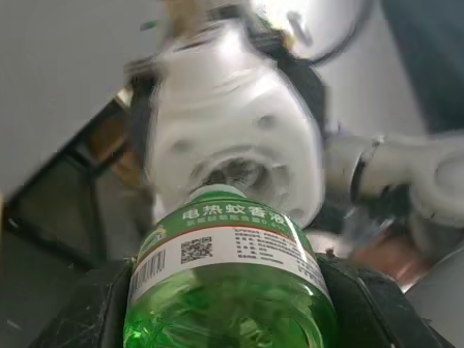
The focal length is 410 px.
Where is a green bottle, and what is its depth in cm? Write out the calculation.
Pixel: (232, 320)
Opposite edges: (130, 284), (334, 314)
Span in the image = √((334 − 130)² + (314 − 284)²) = 206 px
Actual span ≈ 4.0 cm
Depth = focal length × actual span / span in the image = 410 × 4.0 / 206 = 8.0 cm
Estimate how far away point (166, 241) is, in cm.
8.4
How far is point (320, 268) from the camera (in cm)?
8.6
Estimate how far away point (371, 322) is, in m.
0.068
